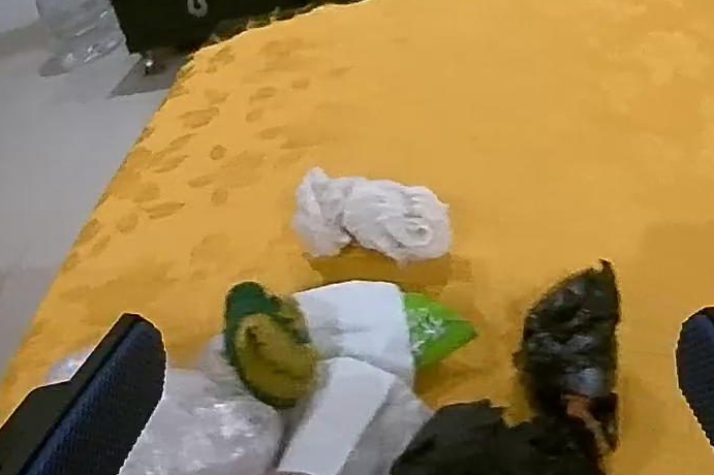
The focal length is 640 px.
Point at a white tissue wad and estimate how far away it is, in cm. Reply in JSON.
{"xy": [372, 216], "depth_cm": 32.2}
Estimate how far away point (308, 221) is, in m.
0.335
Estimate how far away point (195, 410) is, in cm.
17.1
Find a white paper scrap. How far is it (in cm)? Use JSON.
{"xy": [336, 422], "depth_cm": 22.0}
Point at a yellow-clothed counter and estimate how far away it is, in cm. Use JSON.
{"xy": [631, 128], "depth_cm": 40.2}
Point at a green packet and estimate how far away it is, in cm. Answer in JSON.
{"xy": [440, 324], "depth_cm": 27.3}
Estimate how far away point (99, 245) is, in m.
0.394
